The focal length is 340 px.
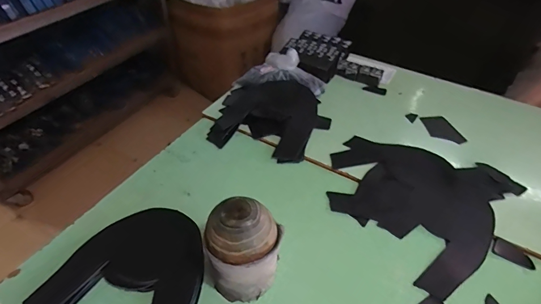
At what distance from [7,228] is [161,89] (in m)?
1.010

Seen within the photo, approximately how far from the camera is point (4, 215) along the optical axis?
1469mm

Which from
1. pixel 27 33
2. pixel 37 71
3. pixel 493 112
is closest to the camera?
pixel 493 112

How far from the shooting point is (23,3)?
1.210 m

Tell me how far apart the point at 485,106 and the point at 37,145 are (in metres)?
1.749

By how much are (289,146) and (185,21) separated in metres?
1.344

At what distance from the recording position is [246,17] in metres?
1.866

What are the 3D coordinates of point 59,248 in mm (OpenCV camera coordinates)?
(-348, 158, 563)

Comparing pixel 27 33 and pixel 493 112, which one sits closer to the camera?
pixel 493 112

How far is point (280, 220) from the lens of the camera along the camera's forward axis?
639 mm

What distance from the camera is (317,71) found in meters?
0.931

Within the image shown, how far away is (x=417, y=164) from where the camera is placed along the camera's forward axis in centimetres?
72.4

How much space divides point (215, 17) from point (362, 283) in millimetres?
1616

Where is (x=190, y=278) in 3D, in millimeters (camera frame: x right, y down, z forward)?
(-126, 199, 536)

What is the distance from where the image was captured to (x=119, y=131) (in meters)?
1.854

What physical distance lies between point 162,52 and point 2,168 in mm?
951

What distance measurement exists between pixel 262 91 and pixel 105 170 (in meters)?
1.257

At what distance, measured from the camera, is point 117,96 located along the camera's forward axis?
1.821 meters

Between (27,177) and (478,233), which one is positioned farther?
(27,177)

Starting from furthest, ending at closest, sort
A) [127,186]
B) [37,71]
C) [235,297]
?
[37,71] > [127,186] > [235,297]

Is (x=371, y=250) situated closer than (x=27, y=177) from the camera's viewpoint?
Yes

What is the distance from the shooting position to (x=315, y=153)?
0.767 m

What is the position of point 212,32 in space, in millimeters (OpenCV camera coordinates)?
(-316, -659, 1879)
